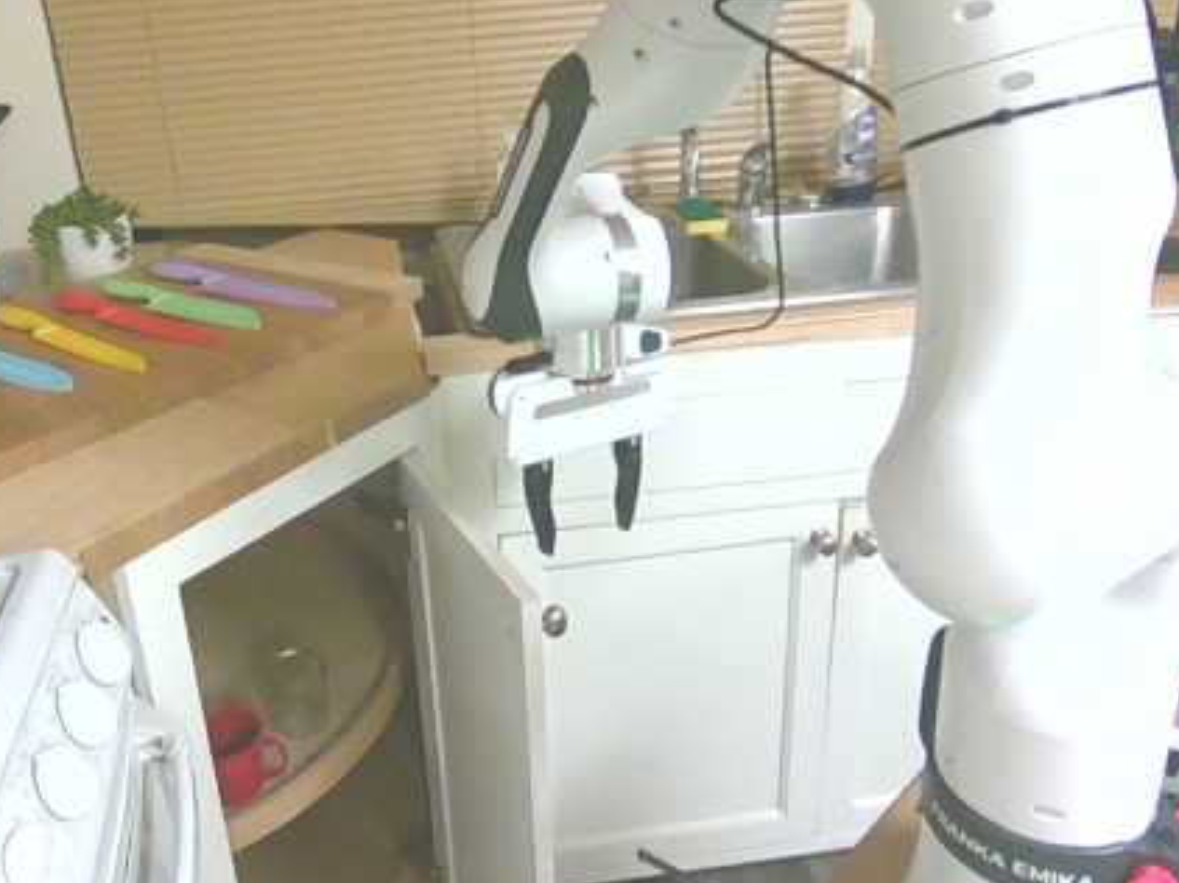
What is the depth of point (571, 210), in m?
0.95
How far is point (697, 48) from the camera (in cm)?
69.1
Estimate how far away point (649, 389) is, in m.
1.06
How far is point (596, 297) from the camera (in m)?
0.88
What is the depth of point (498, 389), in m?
0.98
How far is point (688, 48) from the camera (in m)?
0.69
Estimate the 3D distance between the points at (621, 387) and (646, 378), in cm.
3.1
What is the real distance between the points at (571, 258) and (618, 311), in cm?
6.2
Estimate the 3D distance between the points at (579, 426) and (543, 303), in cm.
19.0
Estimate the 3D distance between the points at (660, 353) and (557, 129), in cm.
34.0
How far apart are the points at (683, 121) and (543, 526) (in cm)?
43.9
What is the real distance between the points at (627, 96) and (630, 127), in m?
0.02
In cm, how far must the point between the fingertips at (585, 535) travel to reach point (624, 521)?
4.3
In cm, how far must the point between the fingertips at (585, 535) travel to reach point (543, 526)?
5.5
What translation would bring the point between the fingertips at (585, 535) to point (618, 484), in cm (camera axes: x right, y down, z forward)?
3.4, -4.8, 0.8
